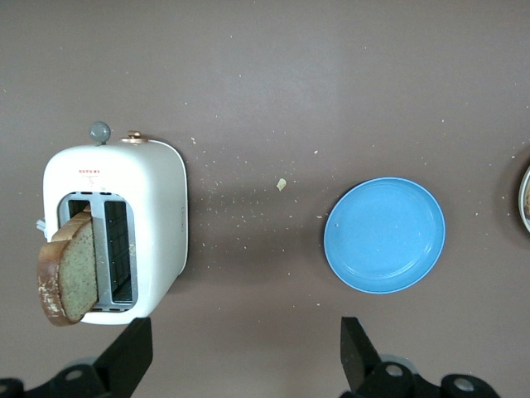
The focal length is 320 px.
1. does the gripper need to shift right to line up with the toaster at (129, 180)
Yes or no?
No.
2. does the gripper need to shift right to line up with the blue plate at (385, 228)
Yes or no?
Yes.
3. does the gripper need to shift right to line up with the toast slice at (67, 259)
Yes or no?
No.
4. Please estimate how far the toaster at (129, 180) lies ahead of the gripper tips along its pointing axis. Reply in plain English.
Depth-wise, along the approach, the toaster at (129, 180) lies in front of the fingers by 20.3 cm.
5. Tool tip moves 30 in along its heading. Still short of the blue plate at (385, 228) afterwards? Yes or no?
No.
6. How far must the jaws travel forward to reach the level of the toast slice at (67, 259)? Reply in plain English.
Looking down the gripper's axis, the fingertips are behind the toast slice at (67, 259) by 16.0 cm.
